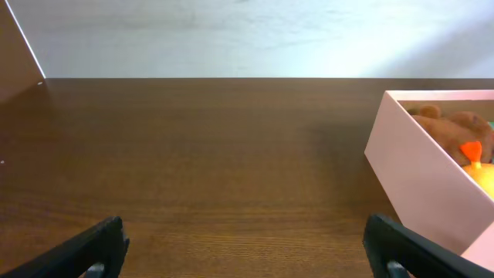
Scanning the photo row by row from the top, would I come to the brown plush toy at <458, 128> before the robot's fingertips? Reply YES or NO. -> YES
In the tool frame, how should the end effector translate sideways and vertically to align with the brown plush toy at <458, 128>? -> 0.236 metres right, 0.039 metres down
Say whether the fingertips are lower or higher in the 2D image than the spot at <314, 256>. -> higher
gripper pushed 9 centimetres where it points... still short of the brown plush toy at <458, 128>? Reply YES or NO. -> YES
